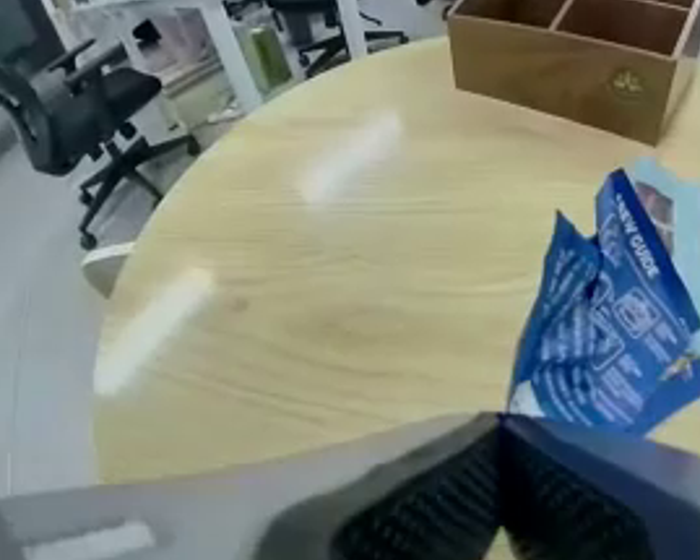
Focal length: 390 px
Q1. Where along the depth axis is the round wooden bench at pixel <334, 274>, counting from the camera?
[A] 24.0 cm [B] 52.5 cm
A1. [A] 24.0 cm

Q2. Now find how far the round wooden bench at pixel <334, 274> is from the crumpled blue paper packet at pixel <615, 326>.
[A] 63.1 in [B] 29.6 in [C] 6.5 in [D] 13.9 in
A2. [C] 6.5 in

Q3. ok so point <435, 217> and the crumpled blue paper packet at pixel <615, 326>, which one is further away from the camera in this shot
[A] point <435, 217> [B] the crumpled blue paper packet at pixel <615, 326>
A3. [A] point <435, 217>

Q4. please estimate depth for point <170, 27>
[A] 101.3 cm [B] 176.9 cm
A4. [B] 176.9 cm

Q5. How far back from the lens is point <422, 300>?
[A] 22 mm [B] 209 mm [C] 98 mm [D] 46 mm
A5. [B] 209 mm

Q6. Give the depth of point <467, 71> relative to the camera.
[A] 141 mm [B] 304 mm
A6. [B] 304 mm

